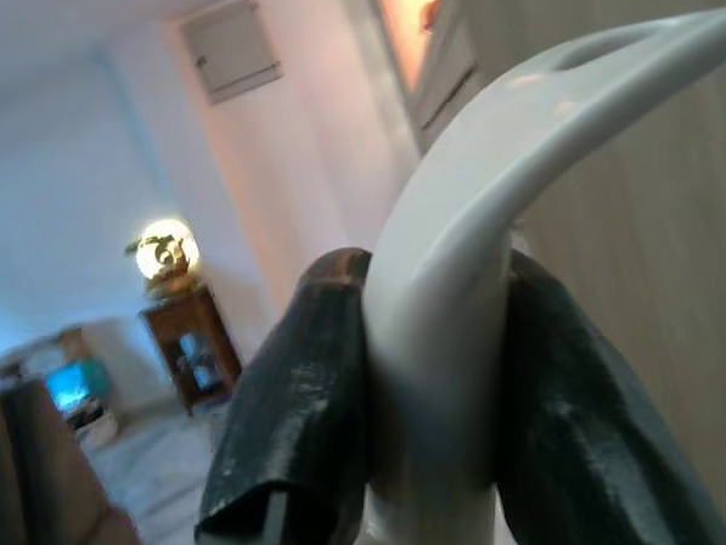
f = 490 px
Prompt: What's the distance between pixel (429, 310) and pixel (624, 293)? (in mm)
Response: 997

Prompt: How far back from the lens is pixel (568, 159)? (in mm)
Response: 63

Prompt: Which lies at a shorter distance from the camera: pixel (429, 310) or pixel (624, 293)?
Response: pixel (429, 310)

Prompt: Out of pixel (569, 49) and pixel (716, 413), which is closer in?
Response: pixel (569, 49)

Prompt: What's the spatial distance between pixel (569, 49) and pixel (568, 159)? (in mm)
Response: 20

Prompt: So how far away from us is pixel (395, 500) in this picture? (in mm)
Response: 73

